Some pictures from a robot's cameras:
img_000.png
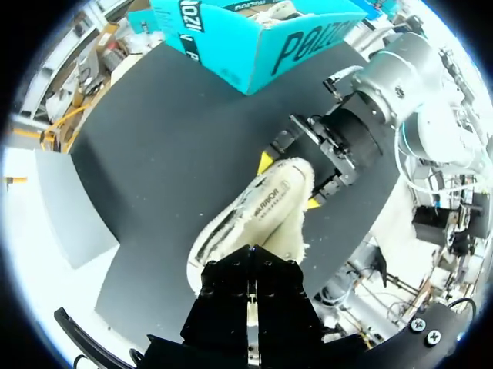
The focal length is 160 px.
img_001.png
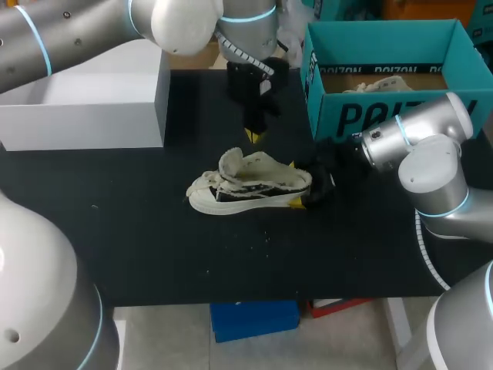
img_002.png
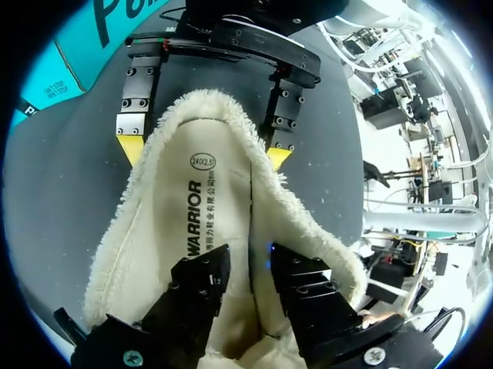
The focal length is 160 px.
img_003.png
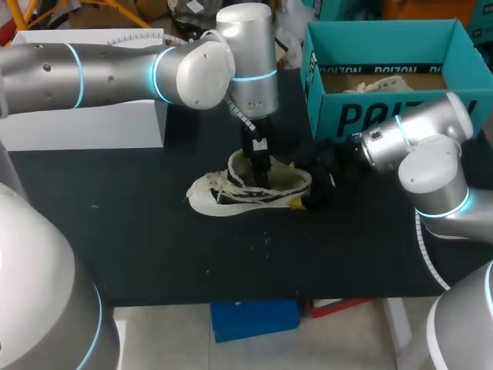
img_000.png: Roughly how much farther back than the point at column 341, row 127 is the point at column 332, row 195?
12.2 cm
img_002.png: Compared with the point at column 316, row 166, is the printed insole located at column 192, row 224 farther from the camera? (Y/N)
N
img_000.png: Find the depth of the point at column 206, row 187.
25.2 cm
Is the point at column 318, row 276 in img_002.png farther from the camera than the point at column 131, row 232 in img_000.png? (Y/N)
N
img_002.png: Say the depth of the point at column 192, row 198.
10.4 cm
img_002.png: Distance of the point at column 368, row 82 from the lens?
116.7 cm
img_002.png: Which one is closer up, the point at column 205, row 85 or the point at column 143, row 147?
the point at column 143, row 147
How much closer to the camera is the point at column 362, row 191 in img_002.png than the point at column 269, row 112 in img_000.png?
4.1 cm
